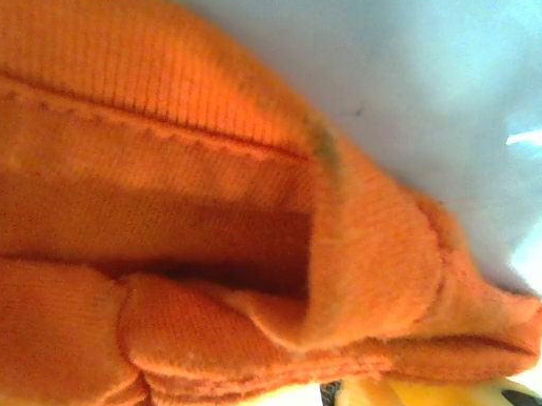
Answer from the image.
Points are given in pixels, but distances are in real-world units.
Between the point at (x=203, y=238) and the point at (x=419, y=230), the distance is three centimetres.
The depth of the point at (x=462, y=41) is four centimetres.
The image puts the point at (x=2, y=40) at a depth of four centimetres.
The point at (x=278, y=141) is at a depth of five centimetres.
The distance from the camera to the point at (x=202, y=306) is five centimetres.
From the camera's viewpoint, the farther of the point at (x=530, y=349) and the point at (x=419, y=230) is the point at (x=530, y=349).
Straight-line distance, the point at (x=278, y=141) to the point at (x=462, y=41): two centimetres.
